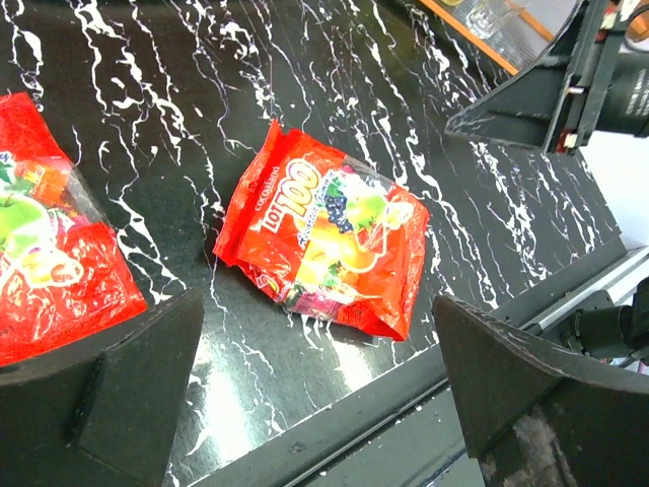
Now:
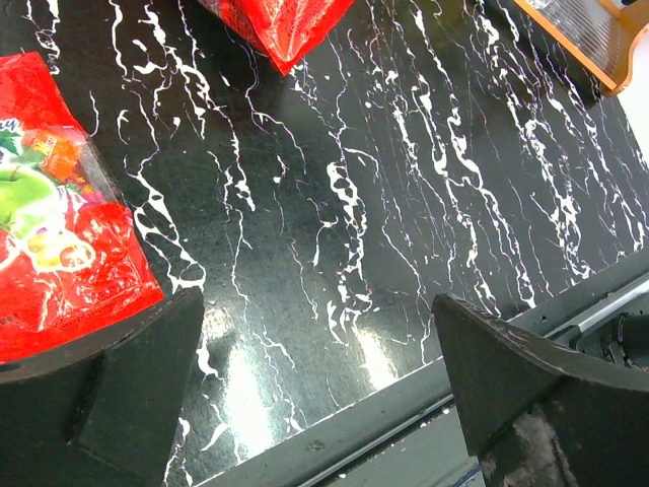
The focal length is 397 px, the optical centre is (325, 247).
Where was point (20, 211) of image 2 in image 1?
[14, 233]
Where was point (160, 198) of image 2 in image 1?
[141, 220]
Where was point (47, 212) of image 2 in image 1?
[38, 233]
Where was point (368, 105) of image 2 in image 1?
[332, 129]
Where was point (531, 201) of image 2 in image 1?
[488, 210]
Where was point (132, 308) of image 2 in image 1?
[118, 319]
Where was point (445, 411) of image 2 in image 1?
[418, 408]
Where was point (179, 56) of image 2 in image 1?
[155, 91]
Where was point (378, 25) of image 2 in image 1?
[338, 58]
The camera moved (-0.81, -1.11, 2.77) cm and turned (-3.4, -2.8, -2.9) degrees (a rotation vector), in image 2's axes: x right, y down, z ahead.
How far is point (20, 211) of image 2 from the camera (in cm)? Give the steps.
Same point in image 1: (14, 233)
Lens distortion: small
Corrected for the turn = (14, 233) rotated by (3.4, 2.8, 2.9) degrees = (44, 195)
Disparity in x = 44 - 20 = 24 px
Pixels from centre = 44 - 325 = -281 px
Depth = (focal length * move right - pixels from centre * move ahead) / disparity = (397 * (-0.81) - (-281) * 2.77) / 24 = (-321.57 - (-778.37)) / 24 = 456.8 / 24 = 19.0 cm
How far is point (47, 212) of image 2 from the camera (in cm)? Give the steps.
Same point in image 1: (38, 233)
Lens distortion: small
Corrected for the turn = (38, 233) rotated by (3.4, 2.8, 2.9) degrees = (67, 197)
Disparity in x = 67 - 47 = 20 px
Pixels from centre = 67 - 325 = -258 px
Depth = (focal length * move right - pixels from centre * move ahead) / disparity = (397 * (-0.81) - (-258) * 2.77) / 20 = (-321.57 - (-714.66)) / 20 = 393.09 / 20 = 19.7 cm
